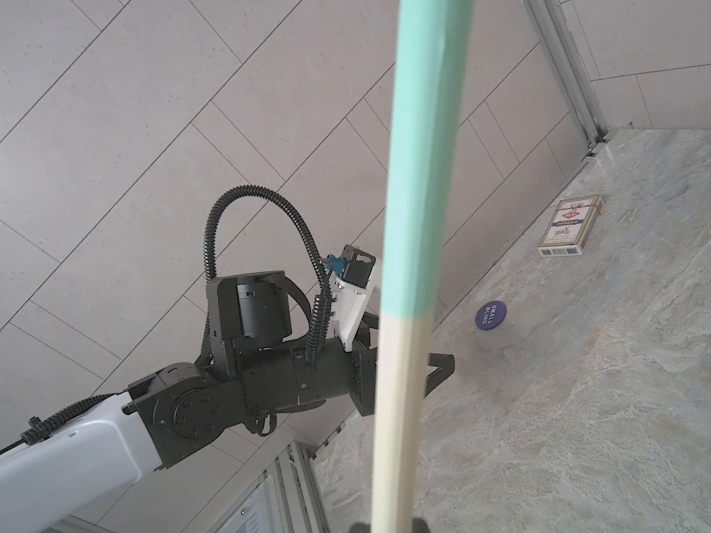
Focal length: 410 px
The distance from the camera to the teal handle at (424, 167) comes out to 5.1 cm.
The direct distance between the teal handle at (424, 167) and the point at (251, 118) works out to 59.0 cm.
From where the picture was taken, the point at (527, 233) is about 65.3 cm away.
